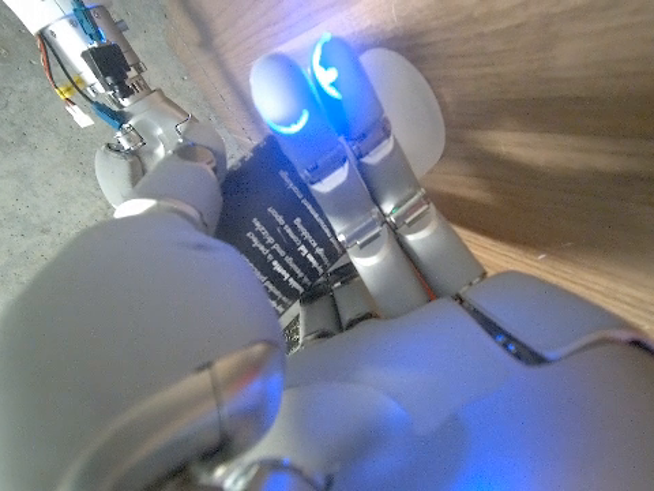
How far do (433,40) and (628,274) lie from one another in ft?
0.360

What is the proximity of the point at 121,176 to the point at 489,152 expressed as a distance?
0.360m

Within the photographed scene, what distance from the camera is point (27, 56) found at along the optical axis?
2.174 feet

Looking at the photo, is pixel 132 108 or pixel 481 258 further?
pixel 132 108

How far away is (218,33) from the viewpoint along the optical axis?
1.142ft

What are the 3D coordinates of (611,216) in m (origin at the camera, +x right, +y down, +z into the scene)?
(0.098, -0.009, 0.097)

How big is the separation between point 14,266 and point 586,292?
3.268 feet

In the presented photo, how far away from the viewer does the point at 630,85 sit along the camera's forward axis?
0.072 metres

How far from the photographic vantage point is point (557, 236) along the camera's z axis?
0.121m

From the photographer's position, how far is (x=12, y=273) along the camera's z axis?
733 mm

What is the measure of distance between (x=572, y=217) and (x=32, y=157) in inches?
36.60

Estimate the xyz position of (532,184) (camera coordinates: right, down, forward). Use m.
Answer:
(0.083, -0.023, 0.117)

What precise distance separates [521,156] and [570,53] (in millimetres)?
38

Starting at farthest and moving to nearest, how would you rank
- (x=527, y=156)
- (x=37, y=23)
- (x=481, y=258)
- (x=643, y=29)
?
(x=37, y=23) > (x=481, y=258) > (x=527, y=156) > (x=643, y=29)

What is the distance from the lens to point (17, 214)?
71.2cm

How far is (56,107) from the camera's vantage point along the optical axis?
0.697 meters

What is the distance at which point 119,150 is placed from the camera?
1.151 ft

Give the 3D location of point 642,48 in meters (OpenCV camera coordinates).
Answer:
(0.075, -0.043, 0.067)

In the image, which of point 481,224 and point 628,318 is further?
point 481,224

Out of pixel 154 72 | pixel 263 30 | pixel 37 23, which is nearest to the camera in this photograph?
pixel 263 30

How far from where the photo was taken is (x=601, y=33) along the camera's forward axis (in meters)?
0.071

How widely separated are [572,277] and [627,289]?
0.82 inches

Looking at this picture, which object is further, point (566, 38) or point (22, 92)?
point (22, 92)
